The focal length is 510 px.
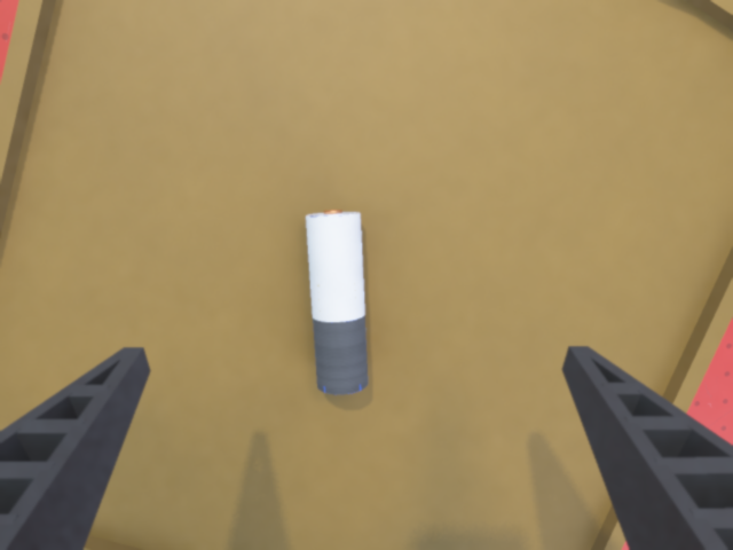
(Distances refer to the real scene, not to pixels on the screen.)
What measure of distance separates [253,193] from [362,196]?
0.04 metres

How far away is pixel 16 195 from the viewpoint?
0.20 meters

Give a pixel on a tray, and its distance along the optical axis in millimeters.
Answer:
[471, 252], 214 millimeters

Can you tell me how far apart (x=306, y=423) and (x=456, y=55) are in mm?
164

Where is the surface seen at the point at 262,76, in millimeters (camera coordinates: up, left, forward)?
(77, 40, 198)

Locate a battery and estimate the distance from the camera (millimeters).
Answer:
[338, 300], 194 millimeters

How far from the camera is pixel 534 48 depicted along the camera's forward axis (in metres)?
0.20

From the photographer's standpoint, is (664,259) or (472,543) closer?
(664,259)

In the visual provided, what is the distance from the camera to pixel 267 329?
21.6 cm

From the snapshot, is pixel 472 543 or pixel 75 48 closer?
pixel 75 48

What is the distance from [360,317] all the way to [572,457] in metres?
0.12

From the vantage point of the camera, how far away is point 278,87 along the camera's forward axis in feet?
0.65

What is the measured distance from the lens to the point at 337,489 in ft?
0.76

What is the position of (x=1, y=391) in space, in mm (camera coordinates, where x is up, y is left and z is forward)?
(-49, 153, 216)

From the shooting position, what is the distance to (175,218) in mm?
206

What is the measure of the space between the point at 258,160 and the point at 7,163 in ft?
0.31

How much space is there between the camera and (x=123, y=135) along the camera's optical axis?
20.0 centimetres

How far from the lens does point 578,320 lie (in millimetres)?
221
